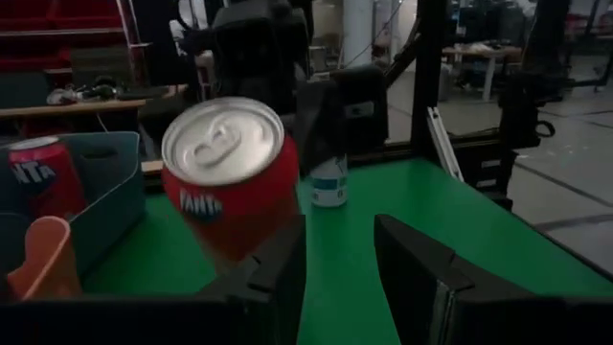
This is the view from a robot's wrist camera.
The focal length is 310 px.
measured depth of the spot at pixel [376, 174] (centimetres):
55
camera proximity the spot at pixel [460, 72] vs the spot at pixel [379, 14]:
spot at pixel [379, 14]
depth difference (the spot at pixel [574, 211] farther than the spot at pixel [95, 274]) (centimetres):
157
